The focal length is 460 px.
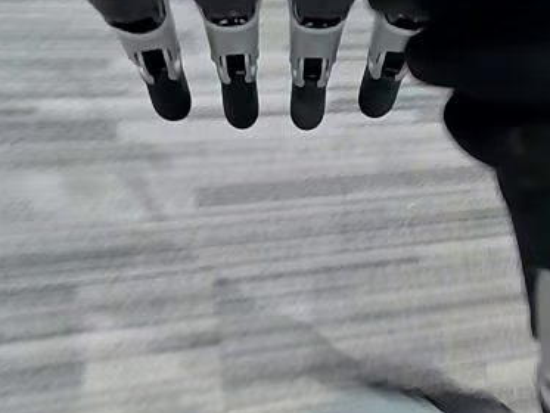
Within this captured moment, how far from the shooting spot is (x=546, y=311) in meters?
0.109

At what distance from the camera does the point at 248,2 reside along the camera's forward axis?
0.124m

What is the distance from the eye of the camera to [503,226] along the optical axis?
2.312ft

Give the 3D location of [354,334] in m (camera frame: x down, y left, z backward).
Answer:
(0.178, -0.111, -0.629)

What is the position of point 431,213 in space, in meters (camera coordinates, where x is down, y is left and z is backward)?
(0.011, -0.238, -0.689)

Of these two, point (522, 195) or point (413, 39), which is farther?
point (522, 195)

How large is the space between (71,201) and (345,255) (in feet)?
1.228

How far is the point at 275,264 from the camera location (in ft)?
2.087

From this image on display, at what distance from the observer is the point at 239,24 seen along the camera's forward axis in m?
0.140

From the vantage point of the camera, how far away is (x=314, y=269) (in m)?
0.642

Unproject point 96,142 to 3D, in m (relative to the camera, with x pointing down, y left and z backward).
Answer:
(-0.085, 0.238, -0.643)

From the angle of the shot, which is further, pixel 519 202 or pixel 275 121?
pixel 275 121

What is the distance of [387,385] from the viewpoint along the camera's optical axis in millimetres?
617

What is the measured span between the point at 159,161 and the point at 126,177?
0.049 meters

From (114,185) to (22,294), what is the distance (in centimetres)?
17.2

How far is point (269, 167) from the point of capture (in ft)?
2.190

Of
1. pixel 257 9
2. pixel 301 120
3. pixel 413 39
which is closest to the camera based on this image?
pixel 413 39

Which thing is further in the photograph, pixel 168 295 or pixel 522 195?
pixel 168 295

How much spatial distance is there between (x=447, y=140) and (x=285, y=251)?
1.040 ft

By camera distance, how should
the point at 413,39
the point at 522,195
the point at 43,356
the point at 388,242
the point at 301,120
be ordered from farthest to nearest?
1. the point at 388,242
2. the point at 43,356
3. the point at 301,120
4. the point at 522,195
5. the point at 413,39

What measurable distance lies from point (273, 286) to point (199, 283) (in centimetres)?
9.9

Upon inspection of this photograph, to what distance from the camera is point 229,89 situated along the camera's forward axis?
0.578 feet

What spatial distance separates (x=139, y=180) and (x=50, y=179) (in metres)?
0.109
